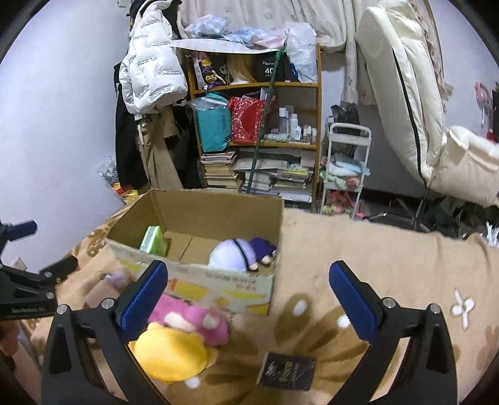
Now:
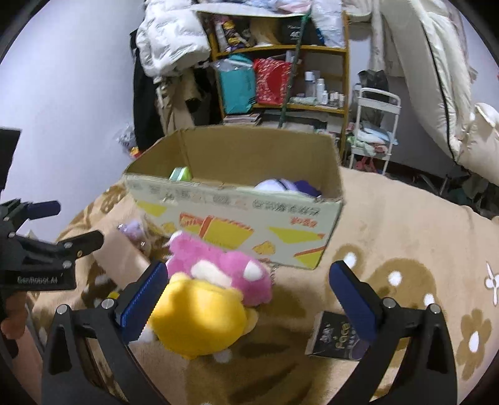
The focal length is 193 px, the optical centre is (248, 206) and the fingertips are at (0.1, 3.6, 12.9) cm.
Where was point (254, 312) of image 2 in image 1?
[214, 351]
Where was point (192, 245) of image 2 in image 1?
[164, 300]
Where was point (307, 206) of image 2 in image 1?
[245, 278]
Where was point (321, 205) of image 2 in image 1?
[256, 278]
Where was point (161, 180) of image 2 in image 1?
[136, 250]
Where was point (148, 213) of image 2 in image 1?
[128, 267]
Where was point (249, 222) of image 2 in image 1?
[205, 285]
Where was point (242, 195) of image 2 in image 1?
[196, 269]
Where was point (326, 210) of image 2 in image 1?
[261, 281]
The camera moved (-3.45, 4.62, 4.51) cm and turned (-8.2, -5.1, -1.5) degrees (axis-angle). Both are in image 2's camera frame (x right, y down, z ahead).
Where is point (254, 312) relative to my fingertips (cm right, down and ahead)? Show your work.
In image 1: (214, 351)
Lens distortion: too large to triangulate
Depth ≈ 17.3 cm
Right of the camera ≈ 0.5 cm
Down from the camera ≈ 10.7 cm
Offset = (right, down, depth) - fingertips = (0.5, 10.7, 17.3) - (0.1, 3.6, 12.9) = (0.4, 7.1, 4.4) cm
If I closed now, would that point be between the fingertips? no
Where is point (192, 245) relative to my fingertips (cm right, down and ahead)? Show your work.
In image 1: (164, 300)
Lens distortion: too large to triangulate
Depth ≈ 18.1 cm
Right of the camera ≈ -5.5 cm
Down from the camera ≈ 3.8 cm
Offset = (right, down, depth) - fingertips = (-5.5, 3.8, 18.1) - (0.1, 3.6, 12.9) = (-5.6, 0.2, 5.2) cm
If I closed now, would that point be between the fingertips? no
